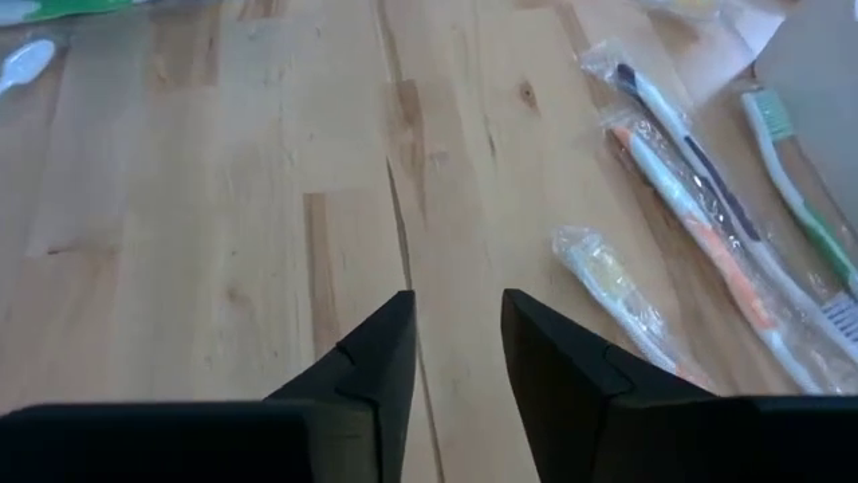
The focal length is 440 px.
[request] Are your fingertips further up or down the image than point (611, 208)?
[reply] down
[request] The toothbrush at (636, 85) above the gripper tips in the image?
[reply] yes
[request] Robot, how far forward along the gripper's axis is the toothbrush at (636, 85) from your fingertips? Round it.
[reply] 16 cm
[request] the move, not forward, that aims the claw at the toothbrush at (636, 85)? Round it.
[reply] 11 cm to the right and 5 cm up
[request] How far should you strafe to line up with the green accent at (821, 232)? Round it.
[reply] 18 cm to the right
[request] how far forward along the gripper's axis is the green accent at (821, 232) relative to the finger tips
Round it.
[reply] 10 cm
